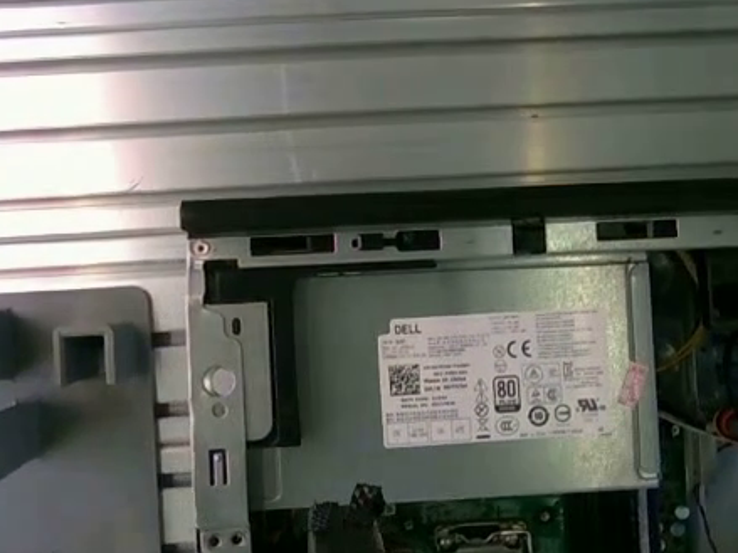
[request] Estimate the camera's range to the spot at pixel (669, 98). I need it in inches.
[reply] Roughly 15.9 inches.
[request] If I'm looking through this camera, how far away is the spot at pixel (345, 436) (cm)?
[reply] The depth is 22.0 centimetres.
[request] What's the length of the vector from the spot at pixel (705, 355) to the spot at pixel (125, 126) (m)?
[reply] 0.337 metres
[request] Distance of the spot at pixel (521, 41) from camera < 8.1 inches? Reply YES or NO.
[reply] NO.
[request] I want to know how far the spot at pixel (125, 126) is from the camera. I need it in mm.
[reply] Estimated at 366 millimetres.
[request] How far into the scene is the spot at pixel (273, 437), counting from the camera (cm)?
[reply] I'd say 20.7 centimetres.
